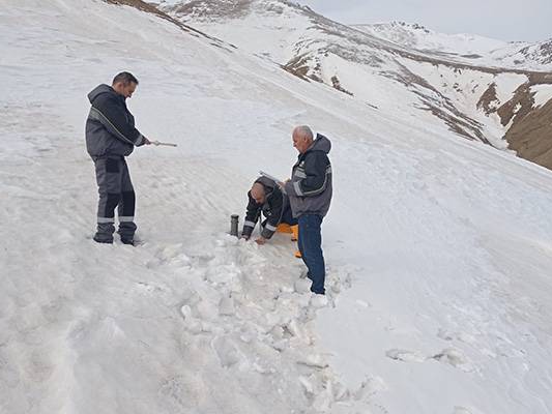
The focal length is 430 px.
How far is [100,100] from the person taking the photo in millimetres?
5564

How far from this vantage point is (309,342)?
4936 mm

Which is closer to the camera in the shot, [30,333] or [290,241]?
[30,333]

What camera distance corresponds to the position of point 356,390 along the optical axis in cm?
432

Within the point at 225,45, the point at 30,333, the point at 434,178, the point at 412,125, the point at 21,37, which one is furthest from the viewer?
the point at 225,45

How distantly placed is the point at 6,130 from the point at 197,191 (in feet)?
15.8

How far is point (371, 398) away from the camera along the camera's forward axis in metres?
4.24

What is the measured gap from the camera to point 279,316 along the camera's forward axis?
5.23 m

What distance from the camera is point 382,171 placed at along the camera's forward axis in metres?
13.7

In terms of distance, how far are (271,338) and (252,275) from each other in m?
1.34

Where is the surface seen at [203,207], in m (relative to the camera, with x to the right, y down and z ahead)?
(-1.40, 0.01, 8.33)

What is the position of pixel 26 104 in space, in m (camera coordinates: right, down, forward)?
(-7.15, -2.96, 12.49)

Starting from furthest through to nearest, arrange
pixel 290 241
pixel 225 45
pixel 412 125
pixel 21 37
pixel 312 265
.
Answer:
pixel 225 45
pixel 412 125
pixel 21 37
pixel 290 241
pixel 312 265

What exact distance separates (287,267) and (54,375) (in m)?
3.56

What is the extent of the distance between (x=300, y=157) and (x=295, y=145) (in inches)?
7.4

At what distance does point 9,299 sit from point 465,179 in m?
14.2

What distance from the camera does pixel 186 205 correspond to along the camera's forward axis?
8.29 metres

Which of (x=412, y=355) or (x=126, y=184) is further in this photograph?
(x=126, y=184)

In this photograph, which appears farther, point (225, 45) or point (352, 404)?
point (225, 45)

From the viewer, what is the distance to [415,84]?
259 feet

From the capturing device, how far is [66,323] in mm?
4174

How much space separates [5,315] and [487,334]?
5.74 meters

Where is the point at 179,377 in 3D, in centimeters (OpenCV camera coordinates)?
(-88, 156, 395)
